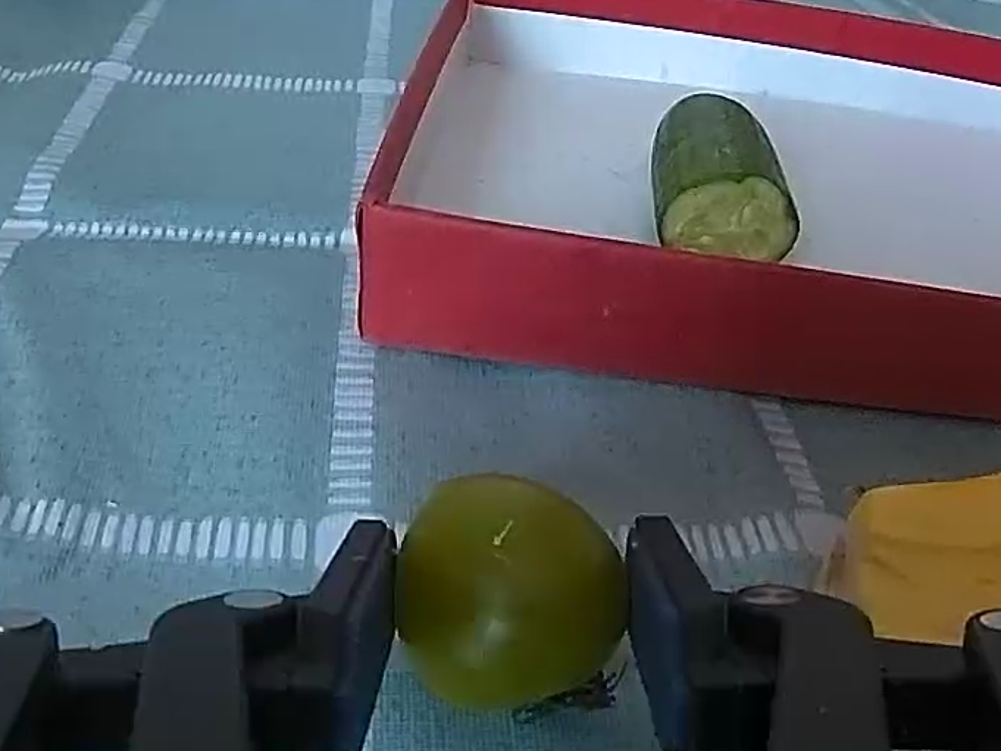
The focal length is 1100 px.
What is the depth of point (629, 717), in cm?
15.9
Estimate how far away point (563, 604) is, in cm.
13.5
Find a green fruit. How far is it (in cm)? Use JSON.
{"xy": [509, 603], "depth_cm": 13.4}
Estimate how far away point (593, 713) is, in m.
0.160
